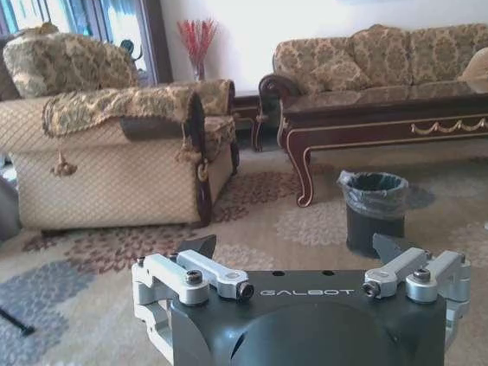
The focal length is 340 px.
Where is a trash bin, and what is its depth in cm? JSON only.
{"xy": [375, 196], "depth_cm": 117.8}
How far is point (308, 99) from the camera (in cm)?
202.6
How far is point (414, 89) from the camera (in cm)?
198.2
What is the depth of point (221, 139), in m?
1.805
